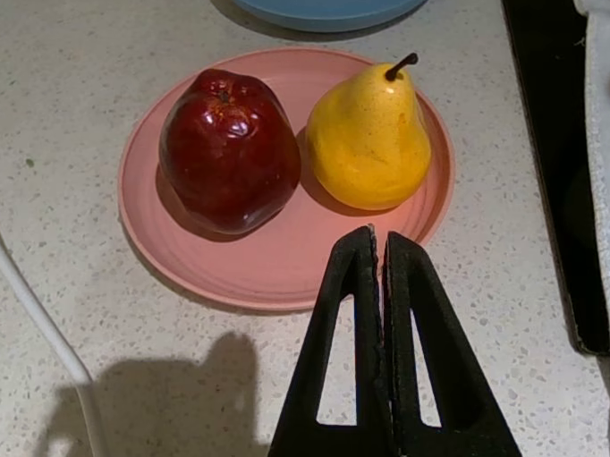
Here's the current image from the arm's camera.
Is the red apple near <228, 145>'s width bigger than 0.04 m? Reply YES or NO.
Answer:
YES
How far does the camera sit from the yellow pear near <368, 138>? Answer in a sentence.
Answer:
The distance from the camera to the yellow pear near <368, 138> is 0.311 m.
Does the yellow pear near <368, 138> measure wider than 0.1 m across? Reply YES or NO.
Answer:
NO
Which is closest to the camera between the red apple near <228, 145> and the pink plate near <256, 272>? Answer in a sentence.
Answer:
Comparing how far the red apple near <228, 145> and the pink plate near <256, 272> are from the camera, the nearer is the red apple.
